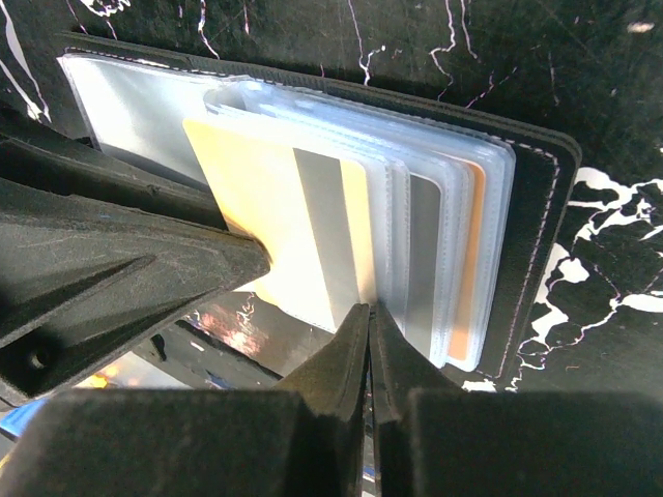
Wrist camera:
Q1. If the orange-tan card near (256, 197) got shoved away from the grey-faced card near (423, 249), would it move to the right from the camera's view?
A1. no

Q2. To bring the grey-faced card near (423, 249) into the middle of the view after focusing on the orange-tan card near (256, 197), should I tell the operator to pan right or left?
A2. right

